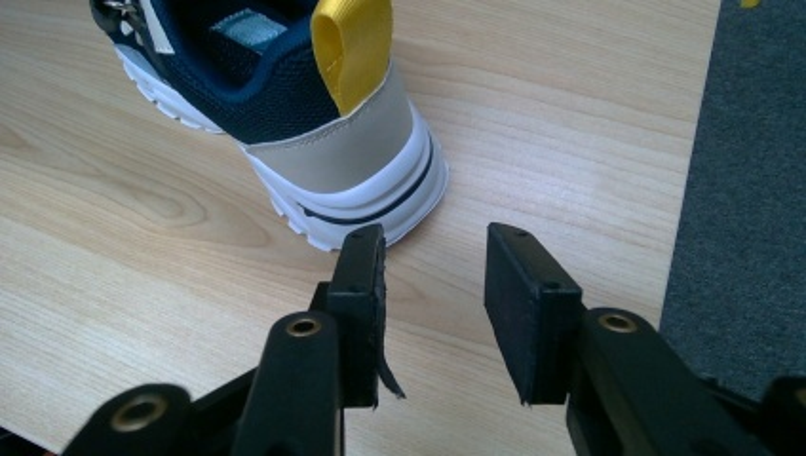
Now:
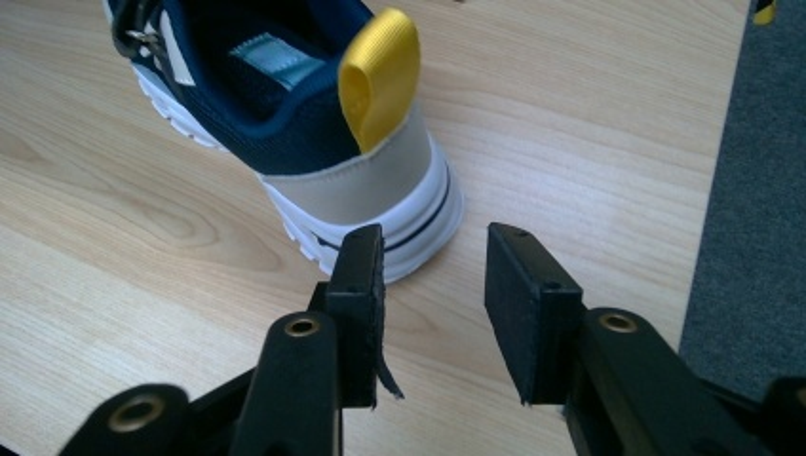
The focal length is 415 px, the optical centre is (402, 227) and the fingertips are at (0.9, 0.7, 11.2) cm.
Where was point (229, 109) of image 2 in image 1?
[208, 76]
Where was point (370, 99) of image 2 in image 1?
[343, 52]
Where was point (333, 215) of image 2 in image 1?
[317, 183]
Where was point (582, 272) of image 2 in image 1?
[567, 238]
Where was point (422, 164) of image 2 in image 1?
[404, 129]
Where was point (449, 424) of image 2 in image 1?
[440, 388]
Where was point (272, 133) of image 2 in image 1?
[251, 96]
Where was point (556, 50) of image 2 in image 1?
[536, 23]
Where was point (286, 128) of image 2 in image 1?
[263, 88]
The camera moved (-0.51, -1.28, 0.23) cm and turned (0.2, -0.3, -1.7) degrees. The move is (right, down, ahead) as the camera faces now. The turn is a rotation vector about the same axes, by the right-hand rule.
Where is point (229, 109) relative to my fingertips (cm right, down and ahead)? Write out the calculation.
In image 1: (208, 76)
Lens distortion: small
Without the rotation = (208, 76) rotated by (-0.2, 0.3, 1.7) degrees = (215, 72)
Disparity in y = 72 - 109 = -37 px
Pixels from centre = 72 - 227 = -155 px
Depth = (focal length · move down - pixels from centre · move ahead) / disparity = (415 · (-1.28) - (-155) · 0.23) / (-37) = (-531.2 - (-35.65)) / (-37) = -495.55 / (-37) = 13.4 cm
Right of the camera = (x - centre x) · depth / focal length = (229 - 402) · 13.4 / 415 = -5.6 cm
Down from the camera = (y - centre y) · depth / focal length = (109 - 227) · 13.4 / 415 = -3.8 cm
Offset = (right, down, depth) - fingertips = (-5.6, -3.8, 13.4) - (0.9, 0.7, 11.2) = (-6.5, -4.5, 2.2) cm
Between the fingers? no
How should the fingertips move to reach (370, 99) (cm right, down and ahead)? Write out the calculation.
In image 1: (343, 52)
Lens distortion: small
Without the rotation = (343, 52) rotated by (-0.2, 0.3, 1.7) degrees = (350, 52)
Disparity in y = 52 - 99 = -47 px
Pixels from centre = 52 - 227 = -175 px
Depth = (focal length · move down - pixels from centre · move ahead) / disparity = (415 · (-1.28) - (-175) · 0.23) / (-47) = (-531.2 - (-40.25)) / (-47) = -490.95 / (-47) = 10.4 cm
Right of the camera = (x - centre x) · depth / focal length = (370 - 402) · 10.4 / 415 = -0.8 cm
Down from the camera = (y - centre y) · depth / focal length = (99 - 227) · 10.4 / 415 = -3.2 cm
Offset = (right, down, depth) - fingertips = (-0.8, -3.2, 10.4) - (0.9, 0.7, 11.2) = (-1.7, -3.9, -0.8) cm
Between the fingers? no
